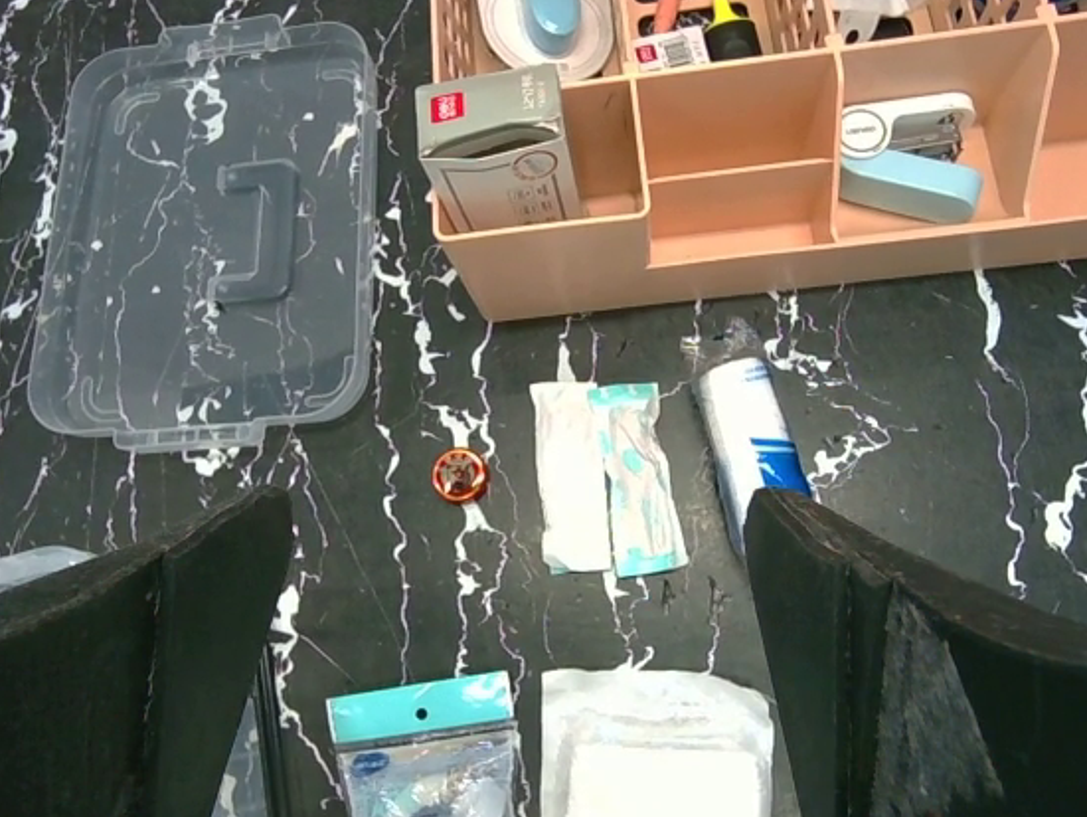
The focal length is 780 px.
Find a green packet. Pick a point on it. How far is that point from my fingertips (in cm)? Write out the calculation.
Where the fingertips would meet: pixel (516, 500), depth: about 14.9 cm
Green packet: pixel (427, 750), depth: about 32.9 cm
Ahead = object depth - fingertip depth = 32.9 - 14.9 = 18.0 cm
Right of the fingertips: about -4.8 cm
Down from the fingertips: about 12.7 cm
Total distance = sqrt(ahead^2 + right^2 + down^2) = sqrt(18.0^2 + (-4.8)^2 + 12.7^2) = 22.5 cm
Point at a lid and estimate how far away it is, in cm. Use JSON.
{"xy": [208, 301], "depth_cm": 40.4}
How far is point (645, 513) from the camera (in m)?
0.35
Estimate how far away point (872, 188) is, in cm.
33.2
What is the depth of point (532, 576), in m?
0.35
